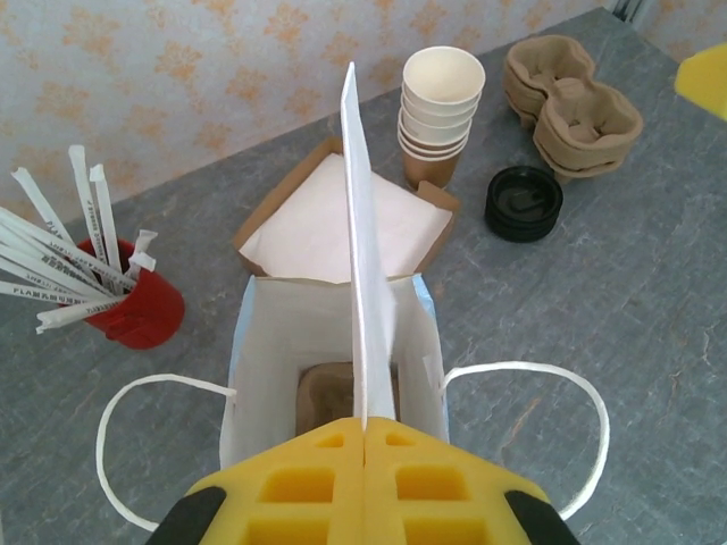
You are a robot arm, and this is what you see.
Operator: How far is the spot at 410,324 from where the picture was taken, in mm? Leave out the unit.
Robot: 323
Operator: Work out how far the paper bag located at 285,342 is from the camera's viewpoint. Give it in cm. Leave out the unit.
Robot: 39.6
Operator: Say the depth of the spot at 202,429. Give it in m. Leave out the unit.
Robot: 0.499
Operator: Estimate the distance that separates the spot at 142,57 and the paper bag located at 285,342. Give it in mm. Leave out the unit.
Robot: 389
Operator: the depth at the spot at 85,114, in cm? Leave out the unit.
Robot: 54.5
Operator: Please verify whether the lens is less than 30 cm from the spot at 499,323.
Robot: No
